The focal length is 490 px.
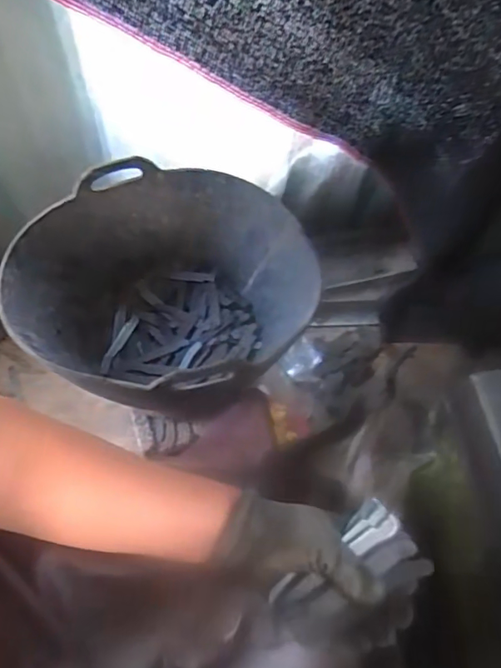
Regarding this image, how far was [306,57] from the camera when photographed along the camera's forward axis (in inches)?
32.85

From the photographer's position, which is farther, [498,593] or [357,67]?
[357,67]

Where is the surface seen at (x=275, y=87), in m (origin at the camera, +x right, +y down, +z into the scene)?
(0.042, -0.411, 0.858)

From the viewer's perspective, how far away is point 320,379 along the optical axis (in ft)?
4.121

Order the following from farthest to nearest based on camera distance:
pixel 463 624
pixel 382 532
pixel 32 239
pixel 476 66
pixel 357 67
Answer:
pixel 476 66 > pixel 357 67 > pixel 32 239 > pixel 463 624 > pixel 382 532

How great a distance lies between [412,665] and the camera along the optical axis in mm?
456

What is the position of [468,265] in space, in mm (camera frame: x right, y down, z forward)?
(590, -183, 1357)

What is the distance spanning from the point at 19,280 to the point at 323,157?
30.28 inches

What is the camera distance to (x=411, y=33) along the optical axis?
90.3cm

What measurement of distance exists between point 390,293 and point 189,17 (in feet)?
2.877

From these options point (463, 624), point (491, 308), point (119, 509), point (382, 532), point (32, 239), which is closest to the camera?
point (119, 509)

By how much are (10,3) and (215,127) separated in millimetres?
451

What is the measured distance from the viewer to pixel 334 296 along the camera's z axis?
135.5 centimetres

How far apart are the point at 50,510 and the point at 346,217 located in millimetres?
1259

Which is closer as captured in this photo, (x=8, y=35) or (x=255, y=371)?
(x=255, y=371)

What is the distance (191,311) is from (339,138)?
51.8 centimetres

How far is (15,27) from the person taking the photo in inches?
29.72

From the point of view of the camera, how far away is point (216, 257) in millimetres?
906

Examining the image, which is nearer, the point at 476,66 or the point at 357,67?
the point at 357,67

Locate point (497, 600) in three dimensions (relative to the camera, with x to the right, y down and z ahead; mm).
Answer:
(238, 256, 457)

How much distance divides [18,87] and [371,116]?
0.661 m

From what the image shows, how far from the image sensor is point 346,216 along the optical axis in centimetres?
143.6

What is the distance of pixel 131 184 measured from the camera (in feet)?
2.504
